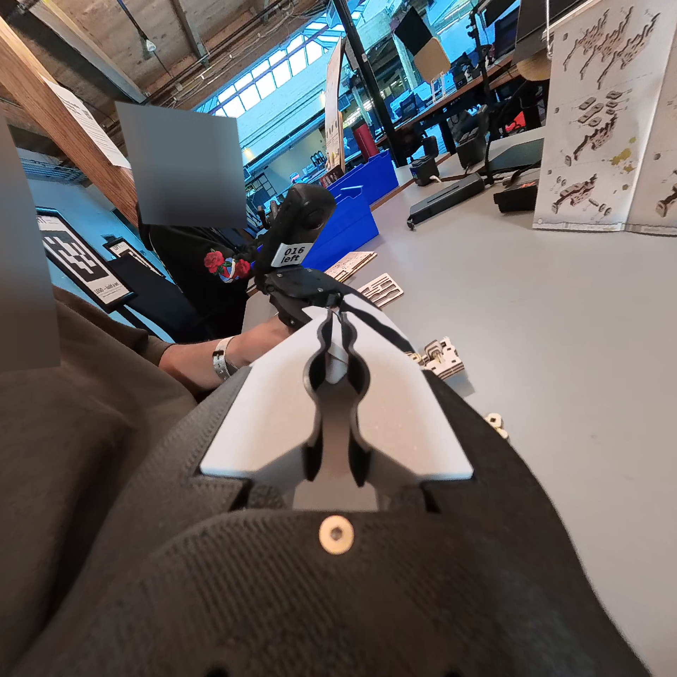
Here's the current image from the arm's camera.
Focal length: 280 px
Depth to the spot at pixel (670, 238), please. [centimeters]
21.3 cm.

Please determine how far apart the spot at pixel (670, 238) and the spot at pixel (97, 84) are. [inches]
237.1 in.

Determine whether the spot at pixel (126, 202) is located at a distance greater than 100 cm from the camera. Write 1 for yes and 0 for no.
1

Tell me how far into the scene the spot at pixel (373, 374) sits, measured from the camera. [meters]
0.093 m.

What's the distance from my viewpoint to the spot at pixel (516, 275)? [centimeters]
27.5 cm.

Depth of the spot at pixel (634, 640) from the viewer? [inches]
3.8 in.

